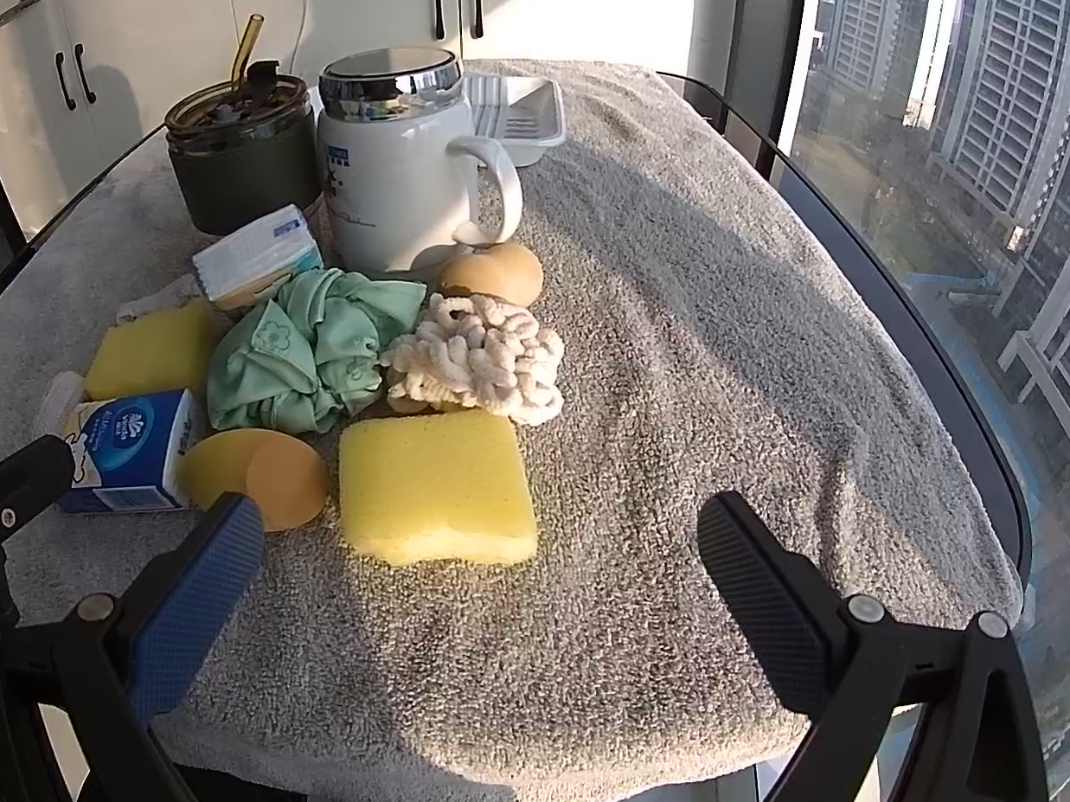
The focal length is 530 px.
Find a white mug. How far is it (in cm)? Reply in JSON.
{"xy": [397, 156], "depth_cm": 24.7}
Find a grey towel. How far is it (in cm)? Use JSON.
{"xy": [585, 675], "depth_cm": 14.8}
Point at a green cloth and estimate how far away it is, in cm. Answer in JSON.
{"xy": [296, 362], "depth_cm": 20.1}
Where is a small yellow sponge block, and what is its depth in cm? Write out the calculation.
Pixel: (431, 487)
Opposite edges: (340, 488), (527, 486)
Span in the image = sqrt((527 - 340)^2 + (488 - 486)^2) = 187 px
Real span: about 6.5 cm
Distance from the camera = focal length * real span / span in the image = 530 * 6.5 / 187 = 18.4 cm
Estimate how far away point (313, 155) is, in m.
0.276
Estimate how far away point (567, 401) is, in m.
0.236
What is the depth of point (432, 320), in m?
0.230
